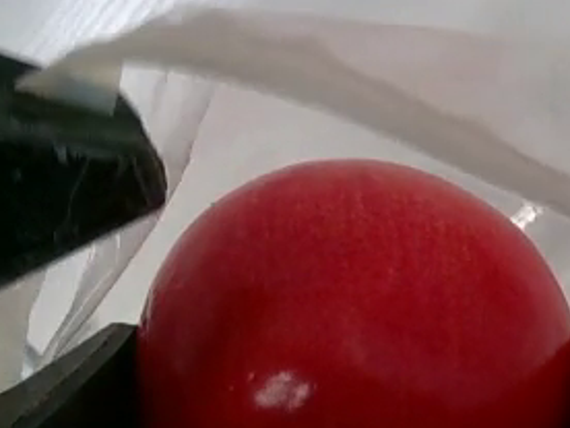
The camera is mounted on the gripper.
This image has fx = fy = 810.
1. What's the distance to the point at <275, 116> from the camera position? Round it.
Approximately 0.32 meters.
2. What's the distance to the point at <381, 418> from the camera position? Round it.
Approximately 0.11 meters.
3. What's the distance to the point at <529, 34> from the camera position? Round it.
Approximately 0.29 meters.
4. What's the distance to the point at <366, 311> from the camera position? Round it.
Approximately 0.11 meters.
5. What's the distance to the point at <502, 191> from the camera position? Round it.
Approximately 0.30 meters.
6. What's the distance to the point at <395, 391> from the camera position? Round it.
Approximately 0.11 meters.
